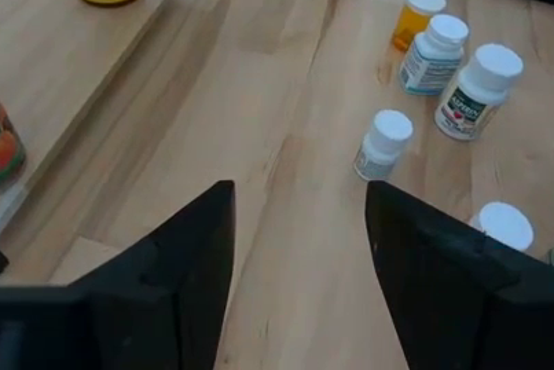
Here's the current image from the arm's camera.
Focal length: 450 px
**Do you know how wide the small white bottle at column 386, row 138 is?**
Approximately 3.4 centimeters.

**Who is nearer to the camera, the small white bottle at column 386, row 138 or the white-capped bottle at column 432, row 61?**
The closer one is the small white bottle.

